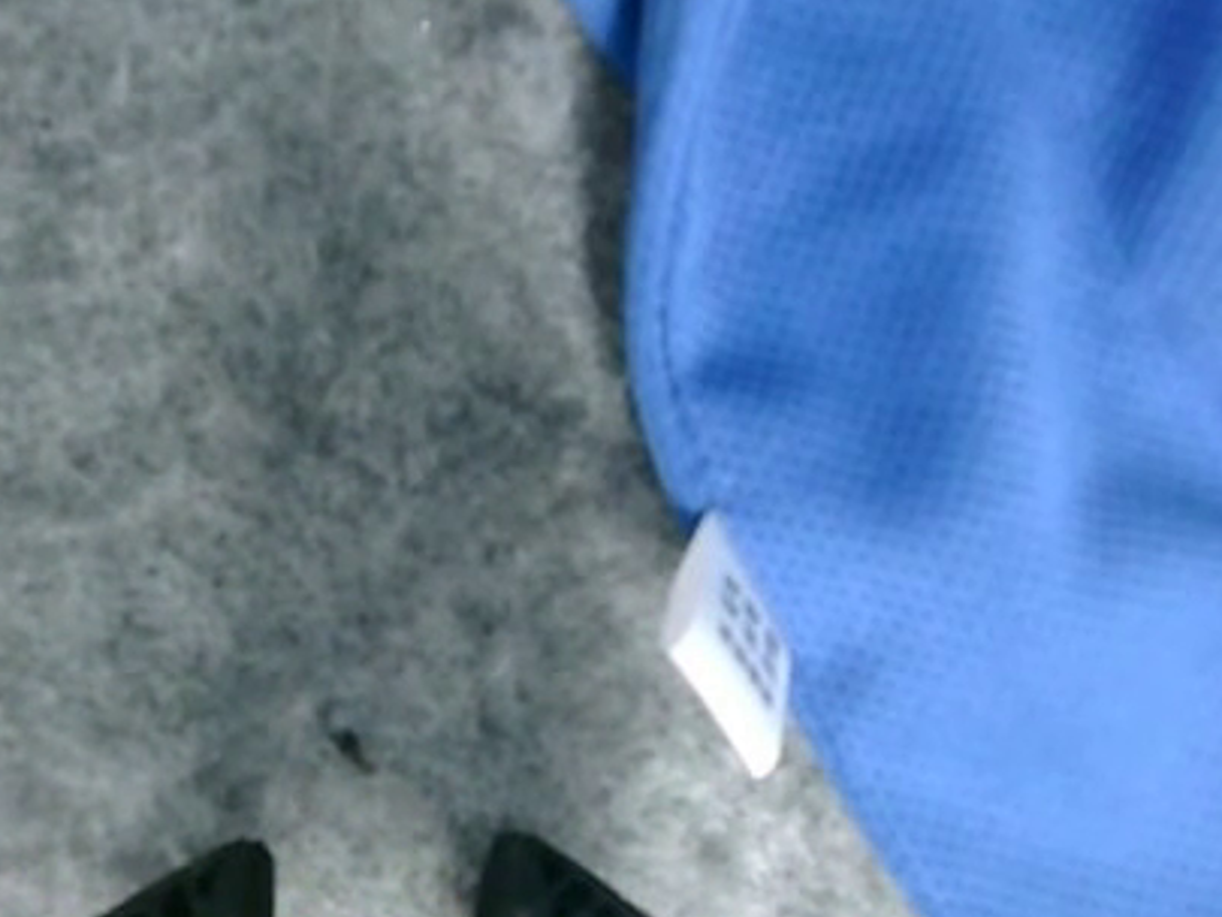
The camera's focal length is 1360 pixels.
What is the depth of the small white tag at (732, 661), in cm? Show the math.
Actual size: about 1.8 cm
Endpoints: (680, 561), (780, 750)
Size in the image = sqrt((780 - 680)^2 + (750 - 561)^2) = 214 px
Distance = focal length * actual size / size in the image = 1360 * 1.8 / 214 = 11.4 cm
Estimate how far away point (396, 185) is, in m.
0.12
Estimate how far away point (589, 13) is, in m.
0.12
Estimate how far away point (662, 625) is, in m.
0.12
